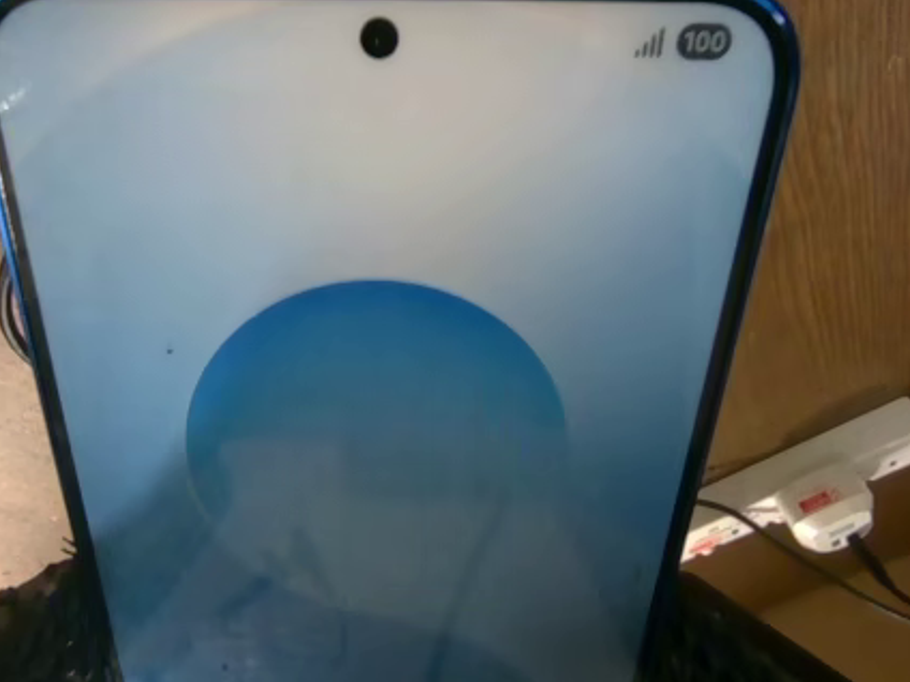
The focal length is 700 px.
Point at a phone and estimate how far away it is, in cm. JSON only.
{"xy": [380, 196], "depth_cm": 6.7}
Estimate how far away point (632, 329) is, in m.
0.07
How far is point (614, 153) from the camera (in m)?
0.07
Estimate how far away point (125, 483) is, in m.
0.08
